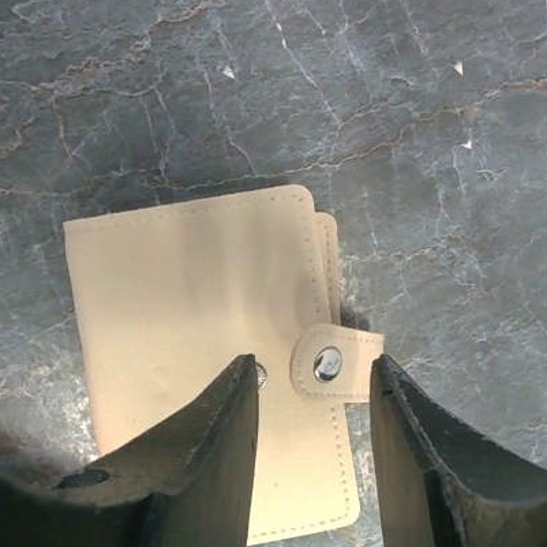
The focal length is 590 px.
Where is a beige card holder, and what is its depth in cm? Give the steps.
Location: (205, 277)
Opposite edges: (89, 394), (380, 346)
Size in the image = √((380 - 89)² + (394 - 346)²) = 295 px
True size ≈ 8.6 cm
Depth = focal length · true size / size in the image = 590 · 8.6 / 295 = 17.2 cm
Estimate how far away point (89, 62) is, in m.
0.17
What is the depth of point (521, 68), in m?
0.19
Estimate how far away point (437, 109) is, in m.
0.19
